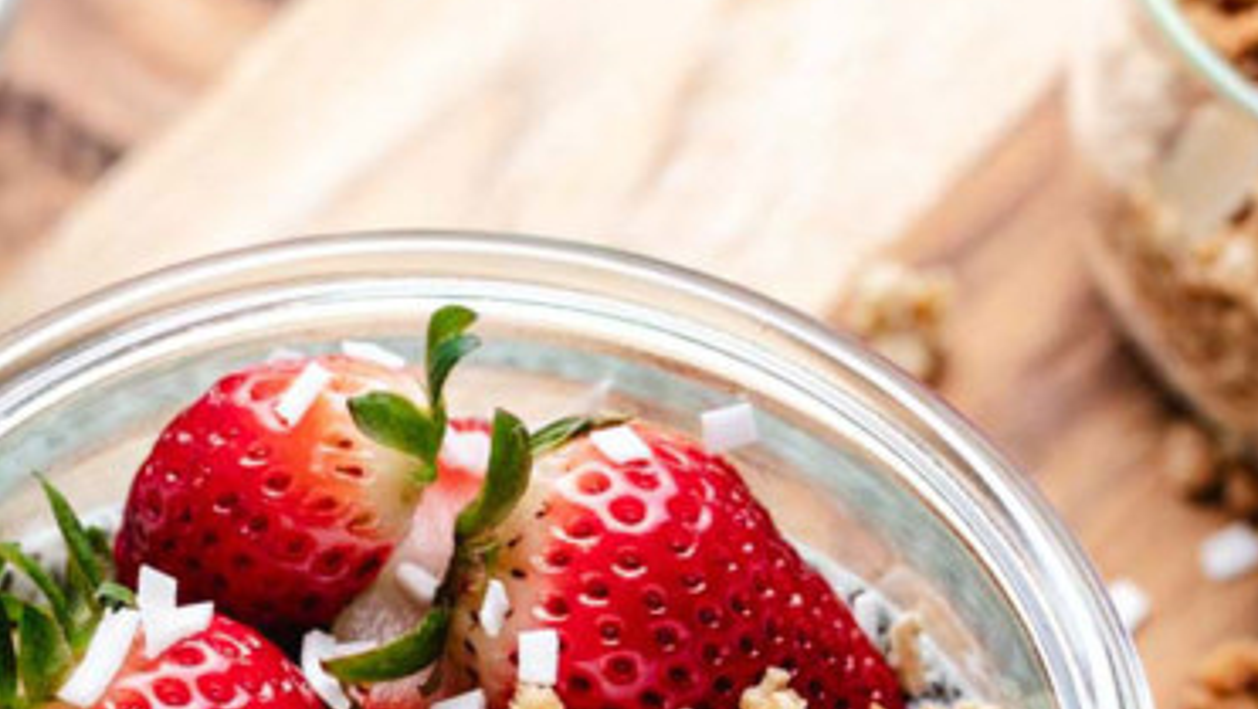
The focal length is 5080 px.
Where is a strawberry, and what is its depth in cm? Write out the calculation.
Location: (632, 591)
Edges: (449, 571), (883, 659)
Size in pixels = sqrt((883 - 449)**2 + (659 - 571)**2) = 443 px
True size ~ 3.0 cm
Distance from the camera = focal length * true size / size in pixels = 5080 * 3.0 / 443 = 34.4 cm
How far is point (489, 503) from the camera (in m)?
0.34
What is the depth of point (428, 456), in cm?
33.8
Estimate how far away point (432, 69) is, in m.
0.46
